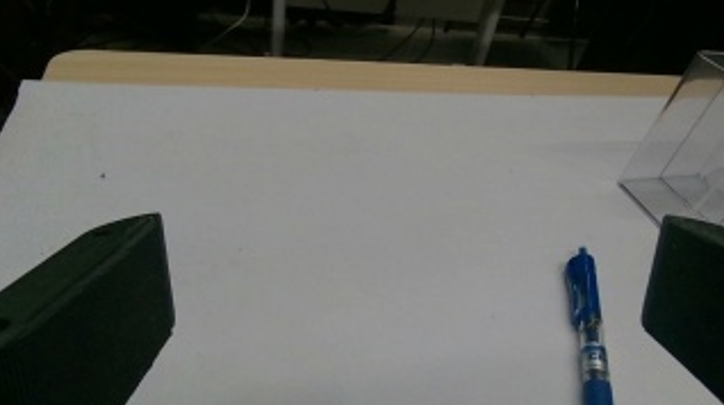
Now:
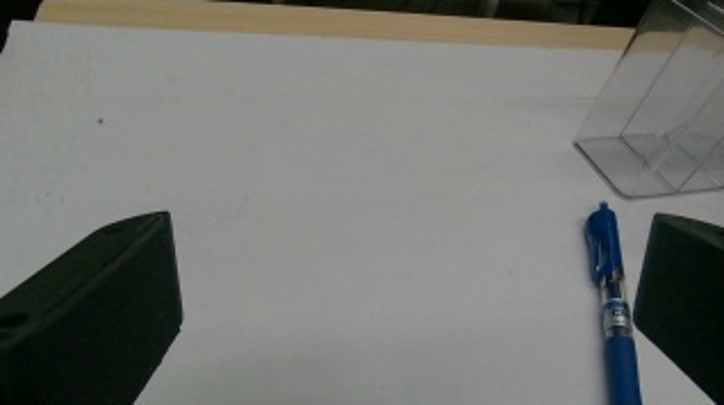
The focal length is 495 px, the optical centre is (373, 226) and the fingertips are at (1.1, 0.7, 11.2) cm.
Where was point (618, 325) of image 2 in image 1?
[595, 369]
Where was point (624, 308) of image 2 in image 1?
[602, 351]
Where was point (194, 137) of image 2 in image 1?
[192, 189]
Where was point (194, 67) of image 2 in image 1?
[193, 121]
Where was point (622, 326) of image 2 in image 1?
[599, 369]
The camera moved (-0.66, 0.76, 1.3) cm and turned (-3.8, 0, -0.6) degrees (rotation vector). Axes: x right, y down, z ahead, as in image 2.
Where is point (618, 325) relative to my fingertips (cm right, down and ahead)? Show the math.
Same point in image 1: (595, 369)
Lens distortion: small
Corrected for the turn = (595, 369) rotated by (3.8, 0, 0.6) degrees = (590, 336)
Parallax in x = 590 - 618 = -28 px
Pixels from centre = 590 - 373 = 217 px
Depth = (focal length * move right - pixels from centre * move ahead) / parallax = (495 * (-0.66) - 217 * 1.3) / (-28) = (-326.7 - 282.1) / (-28) = -608.8 / (-28) = 21.7 cm
Right of the camera = (x - centre x) * depth / focal length = (618 - 373) * 21.7 / 495 = 10.7 cm
Down from the camera = (y - centre y) * depth / focal length = (325 - 226) * 21.7 / 495 = 4.3 cm
From the fingertips = (right, down, depth) - fingertips = (10.7, 4.3, 21.7) - (1.1, 0.7, 11.2) = (9.6, 3.6, 10.5) cm
Between the fingers? no
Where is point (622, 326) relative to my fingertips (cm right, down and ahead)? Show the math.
Same point in image 1: (599, 369)
Lens distortion: small
Corrected for the turn = (599, 369) rotated by (3.8, 0, 0.6) degrees = (594, 336)
Parallax in x = 594 - 622 = -28 px
Pixels from centre = 594 - 373 = 221 px
Depth = (focal length * move right - pixels from centre * move ahead) / parallax = (495 * (-0.66) - 221 * 1.3) / (-28) = (-326.7 - 287.3) / (-28) = -614 / (-28) = 21.9 cm
Right of the camera = (x - centre x) * depth / focal length = (622 - 373) * 21.9 / 495 = 11.0 cm
Down from the camera = (y - centre y) * depth / focal length = (326 - 226) * 21.9 / 495 = 4.4 cm
From the fingertips = (right, down, depth) - fingertips = (11.0, 4.4, 21.9) - (1.1, 0.7, 11.2) = (9.9, 3.7, 10.7) cm
Between the fingers? no
